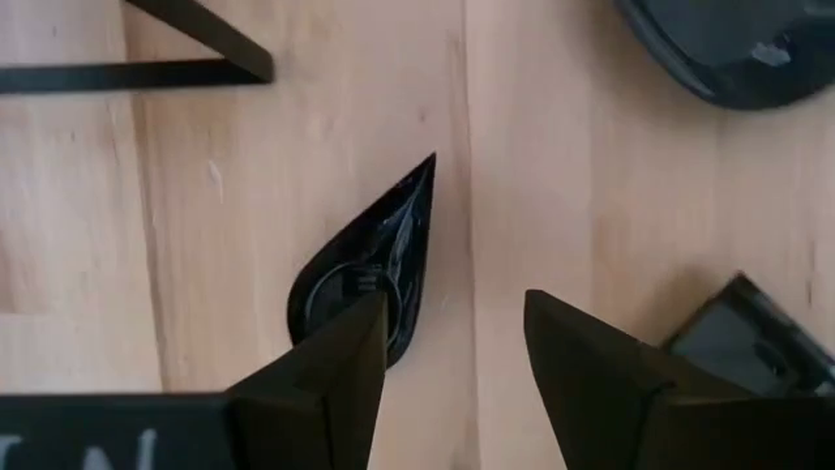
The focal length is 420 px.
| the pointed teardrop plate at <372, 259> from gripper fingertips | 2 inches |
